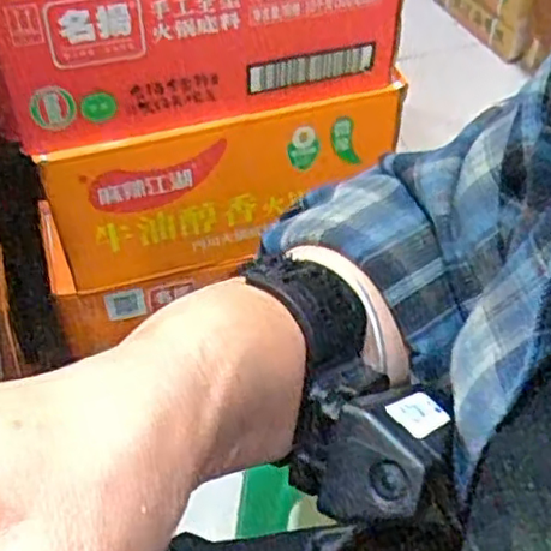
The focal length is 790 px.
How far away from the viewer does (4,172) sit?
0.845m

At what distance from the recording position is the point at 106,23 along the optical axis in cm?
78.0

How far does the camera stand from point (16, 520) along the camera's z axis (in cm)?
15.6

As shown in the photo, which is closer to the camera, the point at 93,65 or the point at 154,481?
the point at 154,481

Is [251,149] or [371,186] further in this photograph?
[251,149]

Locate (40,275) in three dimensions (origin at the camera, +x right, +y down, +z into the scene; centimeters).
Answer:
(-28.7, 0.0, 95.4)

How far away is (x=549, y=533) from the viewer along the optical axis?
0.202m

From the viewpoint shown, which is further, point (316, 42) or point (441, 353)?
point (316, 42)

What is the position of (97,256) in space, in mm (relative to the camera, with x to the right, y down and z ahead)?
(-223, -24, 985)

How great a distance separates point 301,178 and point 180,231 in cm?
16.8

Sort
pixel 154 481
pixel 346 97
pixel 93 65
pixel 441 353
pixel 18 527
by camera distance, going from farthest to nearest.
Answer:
pixel 346 97
pixel 93 65
pixel 441 353
pixel 154 481
pixel 18 527

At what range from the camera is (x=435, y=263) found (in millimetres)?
303

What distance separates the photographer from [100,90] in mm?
831

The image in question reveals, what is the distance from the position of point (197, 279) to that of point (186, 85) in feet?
1.016

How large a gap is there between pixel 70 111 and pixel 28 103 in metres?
0.044

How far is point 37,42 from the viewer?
78.0 cm

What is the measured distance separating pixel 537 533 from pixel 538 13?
1942mm

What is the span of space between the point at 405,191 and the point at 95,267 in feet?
2.380

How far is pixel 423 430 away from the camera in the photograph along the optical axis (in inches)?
9.35

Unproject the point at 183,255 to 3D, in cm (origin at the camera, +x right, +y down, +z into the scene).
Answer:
(-12.1, -2.7, 103.3)

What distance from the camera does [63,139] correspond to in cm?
85.6

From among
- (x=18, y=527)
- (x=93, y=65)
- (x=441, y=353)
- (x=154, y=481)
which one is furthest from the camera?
(x=93, y=65)

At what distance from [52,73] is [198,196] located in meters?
0.241
